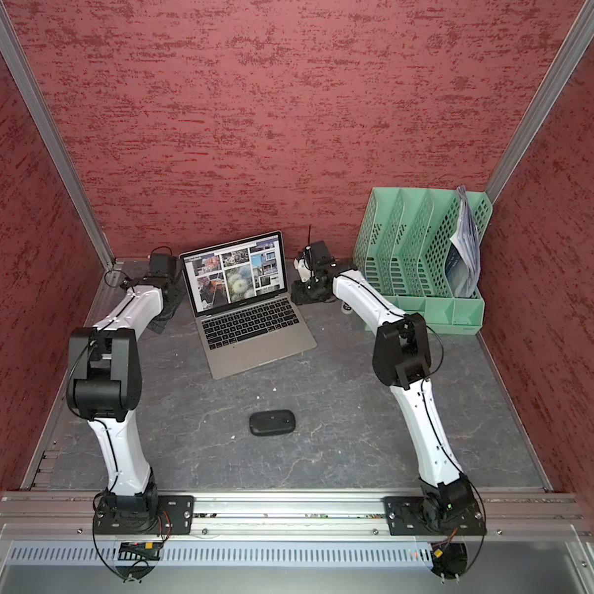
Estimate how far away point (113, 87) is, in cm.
83.8
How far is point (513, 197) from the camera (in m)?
0.976
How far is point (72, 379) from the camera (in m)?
0.528
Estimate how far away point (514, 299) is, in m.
0.965
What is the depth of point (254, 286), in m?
1.094
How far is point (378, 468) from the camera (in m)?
0.822
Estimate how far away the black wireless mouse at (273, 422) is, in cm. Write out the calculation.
Endpoints: (250, 422), (296, 422)
Physical size ~ 11.3 cm
Apparent size = 296 - 250 = 46 px
Focal length ~ 360 px
Depth = focal length * physical size / apparent size = 360 * 11.3 / 46 = 88.4 cm
